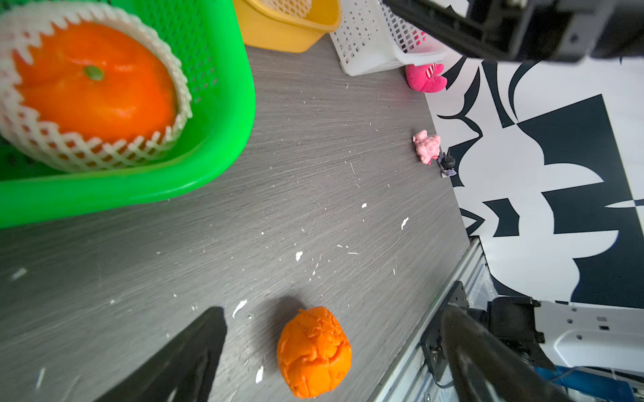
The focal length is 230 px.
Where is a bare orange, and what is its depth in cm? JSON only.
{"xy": [313, 350], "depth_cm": 18.3}
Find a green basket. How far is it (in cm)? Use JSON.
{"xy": [215, 138], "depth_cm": 12.8}
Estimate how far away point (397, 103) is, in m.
0.498
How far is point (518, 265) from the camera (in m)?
0.612
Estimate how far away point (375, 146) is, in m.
0.403
